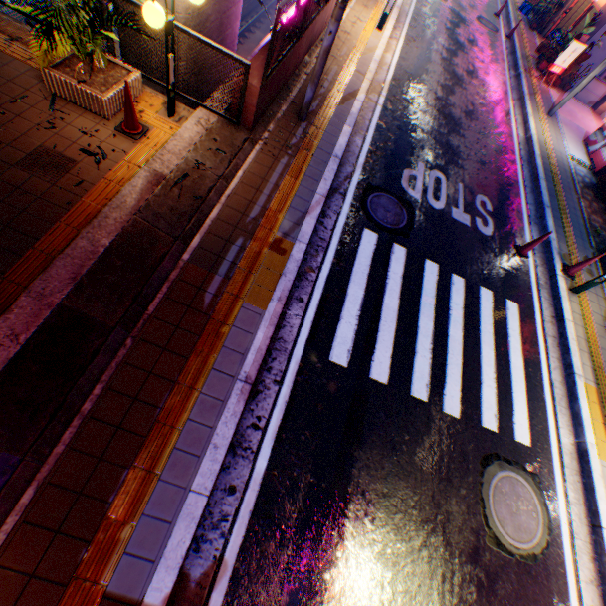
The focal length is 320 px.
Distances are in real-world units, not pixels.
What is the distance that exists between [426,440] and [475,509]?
1.18m

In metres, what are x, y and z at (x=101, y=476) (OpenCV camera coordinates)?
(-2.20, 1.89, 3.48)

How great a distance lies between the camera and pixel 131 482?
3.54 meters

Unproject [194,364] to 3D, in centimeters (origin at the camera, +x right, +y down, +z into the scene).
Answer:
(-147, 83, 430)

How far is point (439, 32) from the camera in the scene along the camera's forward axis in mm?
14012

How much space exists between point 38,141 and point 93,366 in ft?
12.0

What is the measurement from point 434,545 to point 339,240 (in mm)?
5199

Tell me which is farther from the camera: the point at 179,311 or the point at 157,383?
the point at 179,311

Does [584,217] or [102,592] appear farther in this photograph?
[584,217]

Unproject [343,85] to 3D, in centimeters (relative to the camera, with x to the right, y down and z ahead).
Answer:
(114, -611, 885)

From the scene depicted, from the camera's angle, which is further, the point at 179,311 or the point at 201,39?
the point at 201,39

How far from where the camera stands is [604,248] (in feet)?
30.8

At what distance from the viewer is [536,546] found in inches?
197

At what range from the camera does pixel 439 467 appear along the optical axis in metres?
5.05

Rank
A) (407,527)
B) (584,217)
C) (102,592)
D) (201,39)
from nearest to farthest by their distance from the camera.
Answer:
(102,592) → (407,527) → (201,39) → (584,217)

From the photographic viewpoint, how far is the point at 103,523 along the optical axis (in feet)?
10.9

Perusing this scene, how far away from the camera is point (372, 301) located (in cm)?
608

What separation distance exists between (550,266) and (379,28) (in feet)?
32.8

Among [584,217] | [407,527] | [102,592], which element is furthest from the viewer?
[584,217]

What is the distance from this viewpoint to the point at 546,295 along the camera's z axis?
7964 mm

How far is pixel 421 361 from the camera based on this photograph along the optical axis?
5.83m

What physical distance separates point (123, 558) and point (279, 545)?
5.59ft

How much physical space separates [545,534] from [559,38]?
72.6 feet
